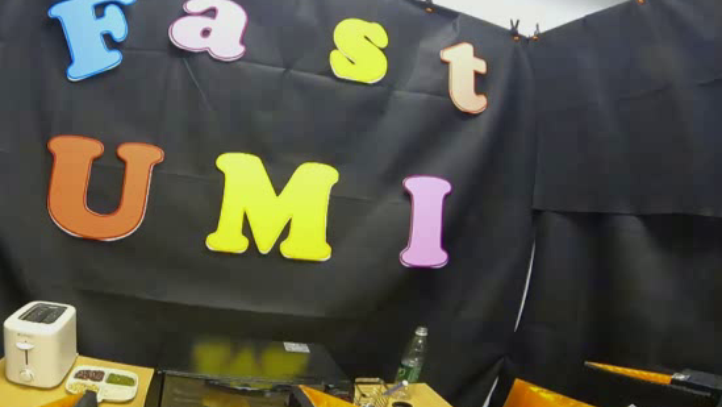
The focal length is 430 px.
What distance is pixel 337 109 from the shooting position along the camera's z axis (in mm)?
1138

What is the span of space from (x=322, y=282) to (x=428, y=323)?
1.145ft

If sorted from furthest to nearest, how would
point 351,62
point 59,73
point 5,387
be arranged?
point 351,62 > point 59,73 > point 5,387

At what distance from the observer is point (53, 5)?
0.84 metres

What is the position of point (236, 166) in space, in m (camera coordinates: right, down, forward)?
(-0.313, -0.108, 1.028)

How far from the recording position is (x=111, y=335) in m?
0.87

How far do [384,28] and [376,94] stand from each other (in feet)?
0.85

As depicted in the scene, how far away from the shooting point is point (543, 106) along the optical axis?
1.25m

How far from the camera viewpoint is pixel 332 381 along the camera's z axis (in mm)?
617

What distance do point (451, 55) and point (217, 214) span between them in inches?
35.09

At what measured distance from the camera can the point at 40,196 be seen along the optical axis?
0.82 m

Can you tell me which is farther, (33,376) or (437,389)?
(437,389)

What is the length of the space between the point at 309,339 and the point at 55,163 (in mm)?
855

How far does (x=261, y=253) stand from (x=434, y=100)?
2.303 ft

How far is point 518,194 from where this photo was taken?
1.26 m

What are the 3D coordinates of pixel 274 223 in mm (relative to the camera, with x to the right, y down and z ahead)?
(-221, 57, 1061)

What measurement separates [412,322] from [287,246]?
1.439 feet

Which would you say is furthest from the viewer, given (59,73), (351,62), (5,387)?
(351,62)

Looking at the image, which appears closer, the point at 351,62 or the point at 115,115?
the point at 115,115

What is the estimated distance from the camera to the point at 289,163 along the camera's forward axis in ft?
3.57

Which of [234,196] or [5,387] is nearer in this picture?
[5,387]

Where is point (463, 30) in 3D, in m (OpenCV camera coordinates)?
(0.388, -0.628, 1.277)

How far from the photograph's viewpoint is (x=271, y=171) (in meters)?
1.07
